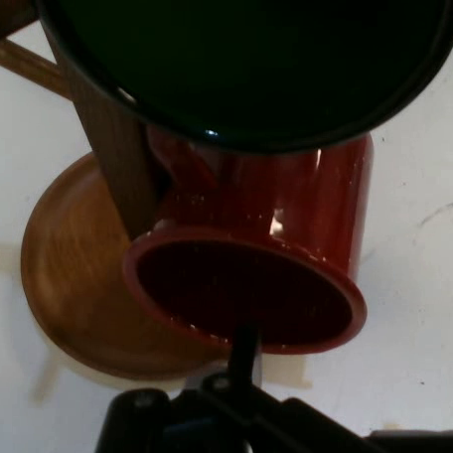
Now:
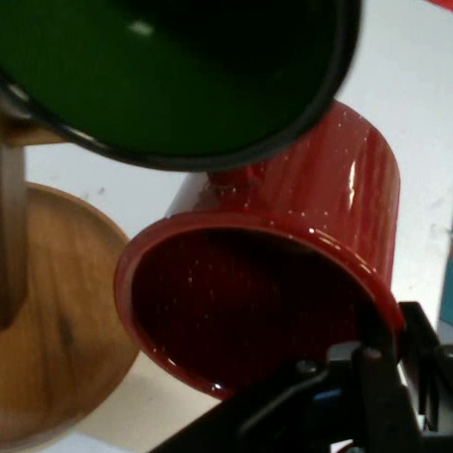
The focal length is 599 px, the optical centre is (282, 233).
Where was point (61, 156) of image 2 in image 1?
hidden
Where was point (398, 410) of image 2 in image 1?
on the gripper
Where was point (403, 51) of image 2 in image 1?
out of view
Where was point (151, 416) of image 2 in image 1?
hidden
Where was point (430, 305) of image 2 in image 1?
out of view
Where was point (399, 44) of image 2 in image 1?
out of view
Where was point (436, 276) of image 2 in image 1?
out of view
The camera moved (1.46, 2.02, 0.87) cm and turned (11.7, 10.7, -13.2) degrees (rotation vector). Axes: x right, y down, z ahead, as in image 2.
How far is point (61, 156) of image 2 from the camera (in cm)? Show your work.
Match in image 1: hidden, so can't triangulate
Depth ≈ 39.0 cm
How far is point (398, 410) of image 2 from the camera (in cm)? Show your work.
Match in image 1: it moves with the camera, so can't triangulate
Depth ≈ 11.0 cm
